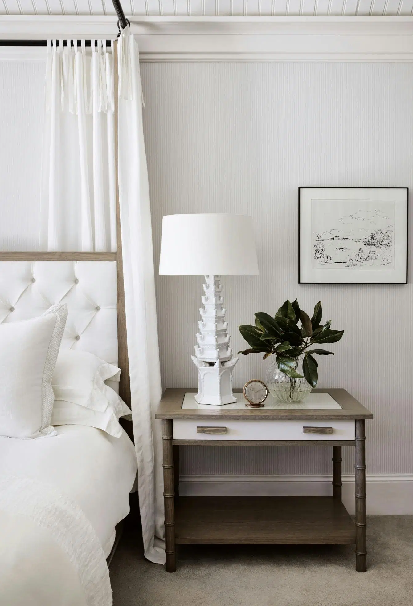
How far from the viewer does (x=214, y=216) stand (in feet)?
6.42

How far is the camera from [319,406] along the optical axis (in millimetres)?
2059

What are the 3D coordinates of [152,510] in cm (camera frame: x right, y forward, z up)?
(-24, 213, -94)

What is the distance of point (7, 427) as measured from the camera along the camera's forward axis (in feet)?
5.54

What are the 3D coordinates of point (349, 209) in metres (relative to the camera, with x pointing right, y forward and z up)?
(0.73, 2.41, 0.48)

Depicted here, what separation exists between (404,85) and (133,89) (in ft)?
4.50

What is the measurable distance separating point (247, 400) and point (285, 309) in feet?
1.41

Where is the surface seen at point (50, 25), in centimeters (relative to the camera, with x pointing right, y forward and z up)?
(-77, 233, 137)

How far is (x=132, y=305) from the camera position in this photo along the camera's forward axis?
215 cm

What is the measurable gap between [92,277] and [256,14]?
4.99 ft

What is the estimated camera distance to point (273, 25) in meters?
2.33

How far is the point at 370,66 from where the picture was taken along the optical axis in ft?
7.87

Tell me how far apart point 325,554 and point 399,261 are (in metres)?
1.45

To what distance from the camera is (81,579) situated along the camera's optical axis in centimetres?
121

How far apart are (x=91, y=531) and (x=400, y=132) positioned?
2288 mm

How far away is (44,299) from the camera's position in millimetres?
2240

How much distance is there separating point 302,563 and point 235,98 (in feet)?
7.31

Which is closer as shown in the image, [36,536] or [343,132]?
[36,536]

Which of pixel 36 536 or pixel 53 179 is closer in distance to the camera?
pixel 36 536

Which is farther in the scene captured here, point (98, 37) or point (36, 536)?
point (98, 37)

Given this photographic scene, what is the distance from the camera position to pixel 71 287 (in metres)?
2.25
